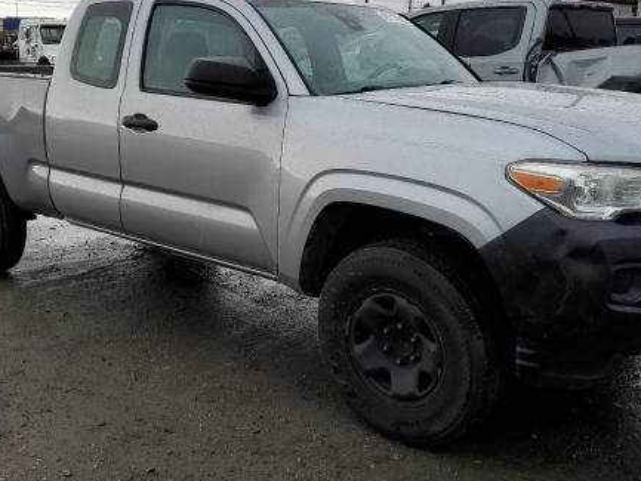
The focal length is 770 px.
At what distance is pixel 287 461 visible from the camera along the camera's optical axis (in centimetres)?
309

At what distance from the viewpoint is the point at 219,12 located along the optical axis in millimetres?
3774

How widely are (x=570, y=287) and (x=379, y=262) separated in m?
0.77

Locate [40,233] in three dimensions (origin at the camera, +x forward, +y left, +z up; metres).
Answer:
(6.63, 2.43, 0.07)

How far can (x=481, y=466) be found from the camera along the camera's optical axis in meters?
3.06

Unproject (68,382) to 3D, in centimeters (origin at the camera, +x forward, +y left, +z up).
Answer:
(375, 122, -69)

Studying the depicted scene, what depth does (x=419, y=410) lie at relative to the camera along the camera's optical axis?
3.08m

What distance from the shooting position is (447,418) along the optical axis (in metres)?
2.99

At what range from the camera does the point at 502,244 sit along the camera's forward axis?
2681 mm

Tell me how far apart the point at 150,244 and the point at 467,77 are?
1.96 metres

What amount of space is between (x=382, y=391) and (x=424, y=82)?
63.8 inches

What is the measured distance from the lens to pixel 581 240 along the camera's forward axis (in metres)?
2.55

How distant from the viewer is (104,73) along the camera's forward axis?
418cm

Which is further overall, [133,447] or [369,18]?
[369,18]

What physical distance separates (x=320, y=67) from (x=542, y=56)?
5318 millimetres

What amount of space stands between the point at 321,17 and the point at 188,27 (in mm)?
692

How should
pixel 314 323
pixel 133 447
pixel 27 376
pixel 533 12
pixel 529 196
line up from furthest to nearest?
1. pixel 533 12
2. pixel 314 323
3. pixel 27 376
4. pixel 133 447
5. pixel 529 196

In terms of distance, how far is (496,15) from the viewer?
27.7 feet

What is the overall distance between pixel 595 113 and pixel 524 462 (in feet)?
4.64

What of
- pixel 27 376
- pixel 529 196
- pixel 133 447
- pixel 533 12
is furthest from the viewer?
pixel 533 12

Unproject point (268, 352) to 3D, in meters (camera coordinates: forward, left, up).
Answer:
(4.16, 0.28, -0.60)

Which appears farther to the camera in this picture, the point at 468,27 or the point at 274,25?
the point at 468,27
